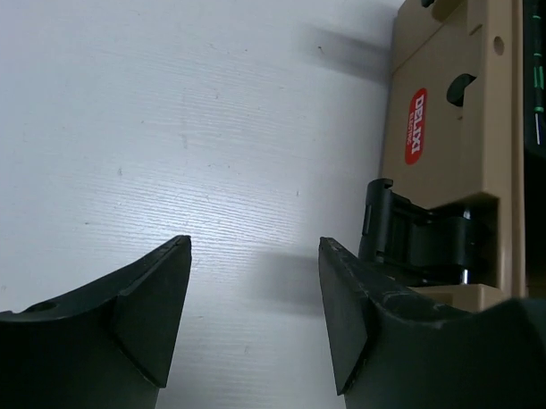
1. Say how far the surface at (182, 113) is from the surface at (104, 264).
around 6.1 in
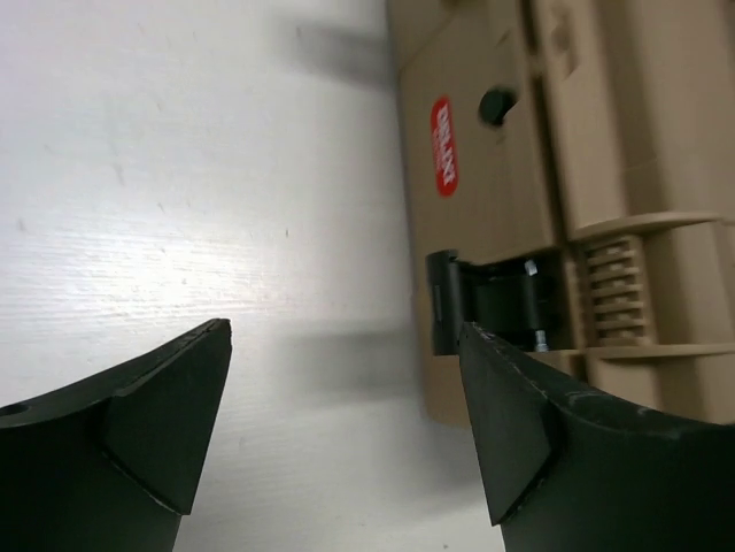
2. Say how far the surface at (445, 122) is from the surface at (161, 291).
around 8.8 in
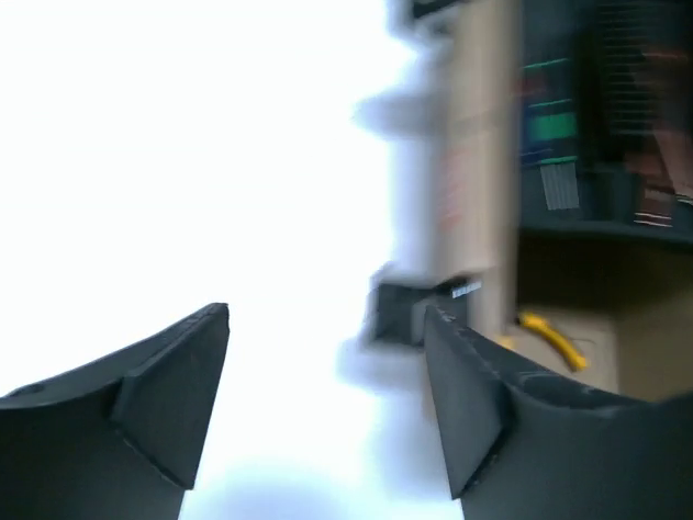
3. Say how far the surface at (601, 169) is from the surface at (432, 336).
around 10.9 in
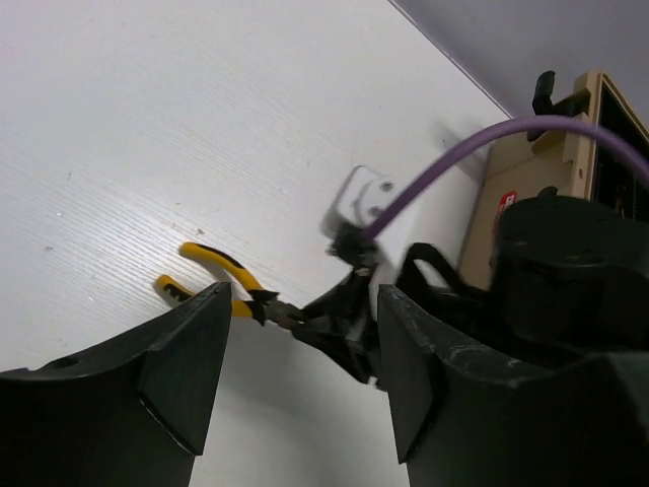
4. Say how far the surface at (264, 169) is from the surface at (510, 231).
around 11.5 in
